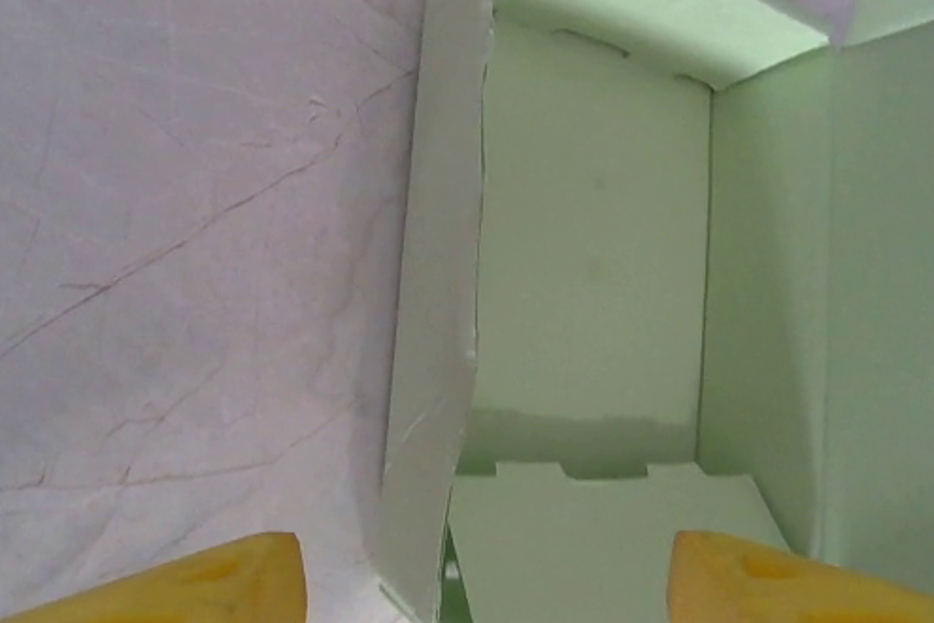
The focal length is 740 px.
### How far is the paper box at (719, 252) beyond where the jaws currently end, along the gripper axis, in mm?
About 138 millimeters.

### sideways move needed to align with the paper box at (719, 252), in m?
That's 0.072 meters to the right.

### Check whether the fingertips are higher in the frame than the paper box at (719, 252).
No.

